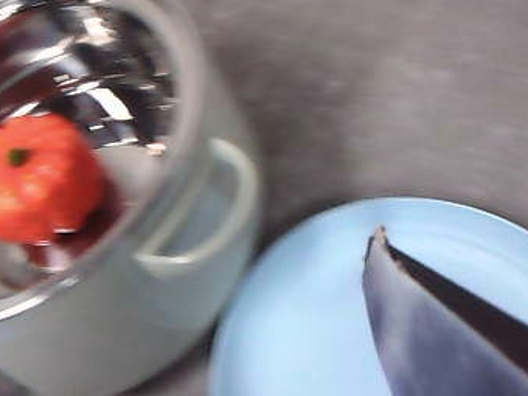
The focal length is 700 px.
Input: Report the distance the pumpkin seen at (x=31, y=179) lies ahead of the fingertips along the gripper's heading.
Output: Roughly 234 millimetres.
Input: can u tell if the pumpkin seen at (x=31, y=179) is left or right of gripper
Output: Left.
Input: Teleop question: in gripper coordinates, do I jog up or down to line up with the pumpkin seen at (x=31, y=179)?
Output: Down.
